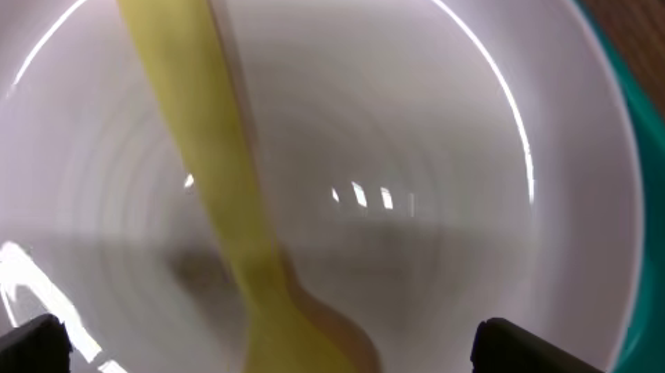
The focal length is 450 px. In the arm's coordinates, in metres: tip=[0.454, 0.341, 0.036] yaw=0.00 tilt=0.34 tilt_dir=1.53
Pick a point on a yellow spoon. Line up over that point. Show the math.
Yellow spoon: pixel (226, 199)
Spot straight below the gripper: (268, 287)
Error right in the image ≈ -0.012 m
Error up in the image ≈ 0.026 m
Image right, in the arm's axes = (cos(yaw), sin(yaw)) = (cos(0.00), sin(0.00)) = (1.000, 0.000)
Image up, in the arm's axes = (-sin(yaw), cos(yaw)) = (0.000, 1.000)
Move = error right × image right + error up × image up = -0.012 × (1.000, 0.000) + 0.026 × (0.000, 1.000) = (-0.012, 0.026) m
Goal = tip + move = (0.454, 0.341) + (-0.012, 0.026) = (0.442, 0.367) m
Distance to move = √((-0.012)² + 0.026²) = 0.029 m
Lined up to begin with (within 0.02 m)? 0.029 ≥ 0.02, so no
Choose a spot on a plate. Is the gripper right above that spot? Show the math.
Plate: pixel (454, 137)
Spot straight below the gripper: (268, 287)
Error right in the image ≈ 0.051 m
Error up in the image ≈ 0.044 m
Image right, in the arm's axes = (cos(yaw), sin(yaw)) = (cos(0.00), sin(0.00)) = (1.000, 0.000)
Image up, in the arm's axes = (-sin(yaw), cos(yaw)) = (0.000, 1.000)
Move = error right × image right + error up × image up = 0.051 × (1.000, 0.000) + 0.044 × (0.000, 1.000) = (0.051, 0.044) m
Goal = tip + move = (0.454, 0.341) + (0.051, 0.044) = (0.505, 0.385) m
Distance to move = √(0.051² + 0.044²) = 0.067 m
Lined up (within 0.02 m)? 0.067 ≥ 0.02, so no
